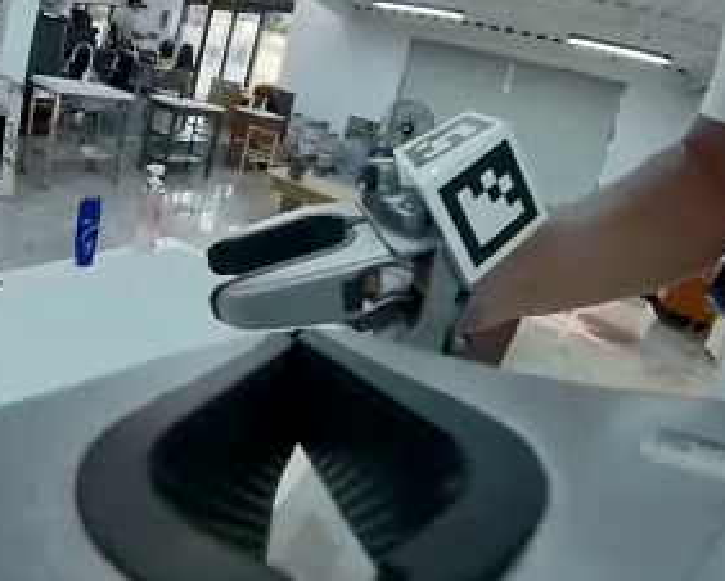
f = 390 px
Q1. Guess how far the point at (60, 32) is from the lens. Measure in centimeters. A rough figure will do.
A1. 206 cm

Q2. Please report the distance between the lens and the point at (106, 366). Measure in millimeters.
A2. 671 mm

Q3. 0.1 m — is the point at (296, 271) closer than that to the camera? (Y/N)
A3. N

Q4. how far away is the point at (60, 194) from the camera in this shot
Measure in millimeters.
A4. 2262 mm

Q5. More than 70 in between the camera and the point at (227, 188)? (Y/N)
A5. Y

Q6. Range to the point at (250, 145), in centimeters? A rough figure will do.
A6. 407 cm

